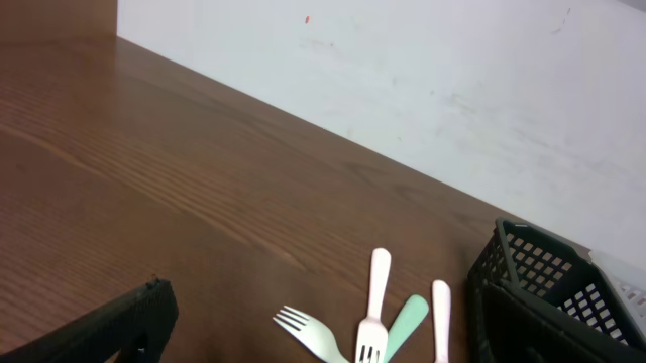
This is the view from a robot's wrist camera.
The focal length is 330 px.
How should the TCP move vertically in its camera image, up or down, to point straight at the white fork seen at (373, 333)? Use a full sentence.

It has to go down to point at the white fork seen at (373, 333).

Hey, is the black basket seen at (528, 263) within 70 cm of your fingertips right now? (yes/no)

Yes

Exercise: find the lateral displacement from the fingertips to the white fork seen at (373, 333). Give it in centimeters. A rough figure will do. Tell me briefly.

Roughly 4 cm right for the white fork seen at (373, 333).

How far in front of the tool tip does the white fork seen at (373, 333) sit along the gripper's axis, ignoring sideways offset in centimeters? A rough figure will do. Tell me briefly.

Roughly 14 cm ahead of the tips.

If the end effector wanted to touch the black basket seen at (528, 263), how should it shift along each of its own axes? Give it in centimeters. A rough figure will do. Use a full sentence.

The gripper should go 24 cm right, 19 cm down and 24 cm forward.

